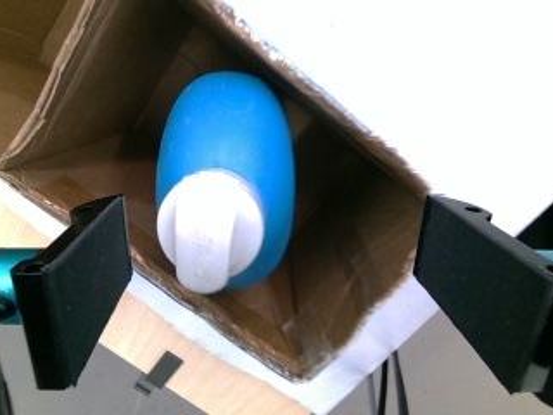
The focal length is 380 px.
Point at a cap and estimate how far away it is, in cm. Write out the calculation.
Position in the image: (211, 229)
Edge pixels: (185, 177), (236, 273)
Apparent size = sqrt((236 - 185)^2 + (273 - 177)^2) = 109 px
True size ≈ 3.3 cm
Depth = focal length * true size / apparent size = 380 * 3.3 / 109 = 11.5 cm
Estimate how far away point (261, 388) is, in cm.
36.8
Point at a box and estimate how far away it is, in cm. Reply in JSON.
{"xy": [2, 99], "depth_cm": 19.2}
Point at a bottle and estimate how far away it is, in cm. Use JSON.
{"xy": [225, 184], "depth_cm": 10.8}
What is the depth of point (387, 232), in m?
0.17
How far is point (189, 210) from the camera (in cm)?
10.6
